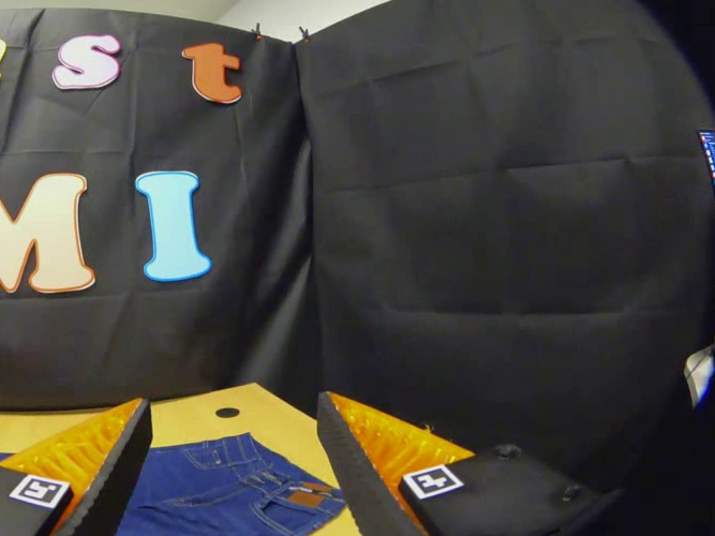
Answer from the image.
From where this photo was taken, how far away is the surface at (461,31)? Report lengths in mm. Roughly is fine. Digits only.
692
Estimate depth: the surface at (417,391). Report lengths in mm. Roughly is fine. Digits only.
891
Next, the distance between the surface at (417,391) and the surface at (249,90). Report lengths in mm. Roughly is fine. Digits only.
1082
